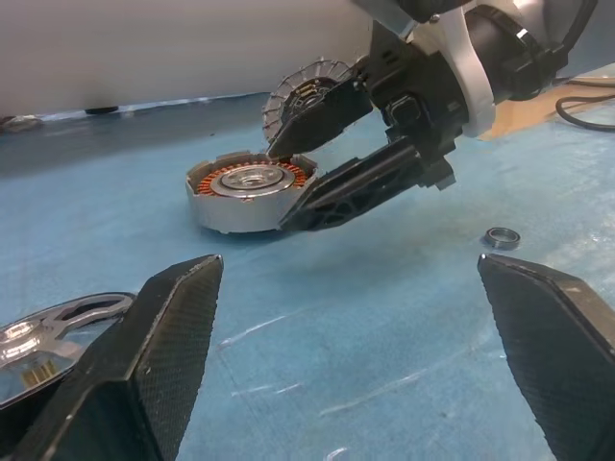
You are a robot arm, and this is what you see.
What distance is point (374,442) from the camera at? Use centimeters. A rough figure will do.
Around 13 cm.
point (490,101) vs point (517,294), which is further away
Point (490,101) is further away.
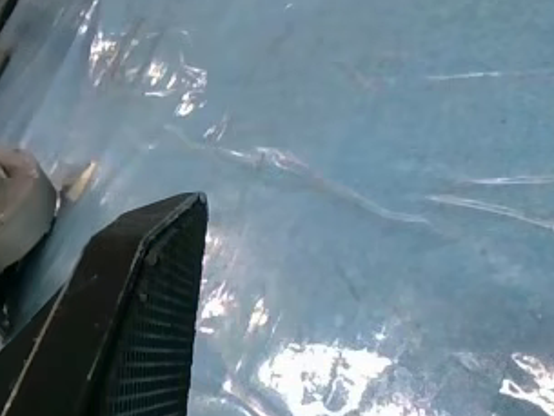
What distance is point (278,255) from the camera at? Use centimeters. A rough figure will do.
Around 21 cm.
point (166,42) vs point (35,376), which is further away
Point (166,42) is further away.
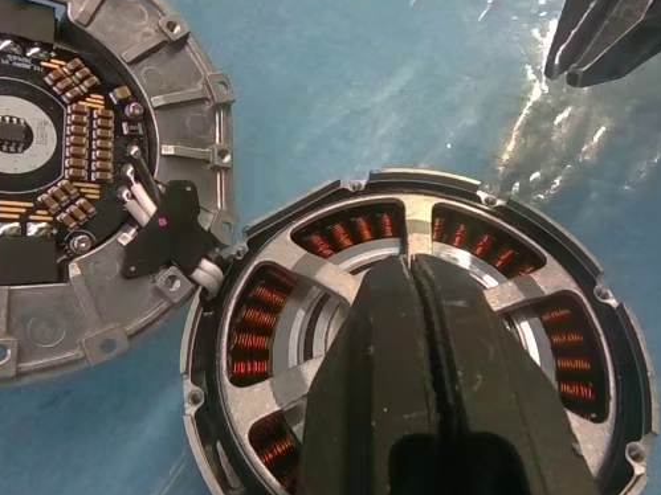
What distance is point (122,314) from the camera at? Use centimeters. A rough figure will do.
Around 10 cm.
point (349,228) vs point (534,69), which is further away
Point (534,69) is further away.
